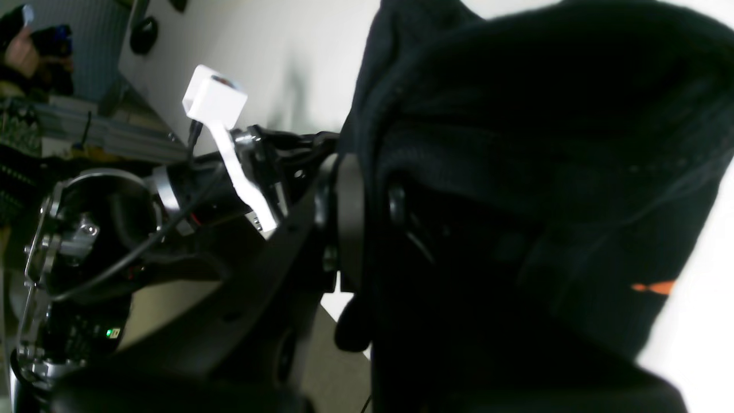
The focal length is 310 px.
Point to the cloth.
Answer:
[516, 172]

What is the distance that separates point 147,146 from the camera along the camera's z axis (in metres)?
0.787

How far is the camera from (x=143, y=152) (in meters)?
0.786

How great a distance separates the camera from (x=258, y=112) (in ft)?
1.436
